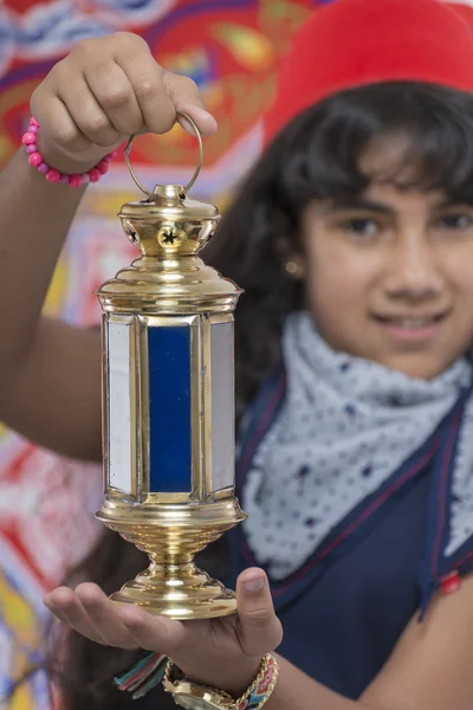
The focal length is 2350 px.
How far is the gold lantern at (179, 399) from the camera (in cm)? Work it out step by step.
Edge pixels: (179, 114), (179, 621)
True span ≈ 24.5 cm
Span in pixels = 621 - 114 = 507 px
Depth = focal length · true span / span in pixels = 2350 · 24.5 / 507 = 113.6 cm
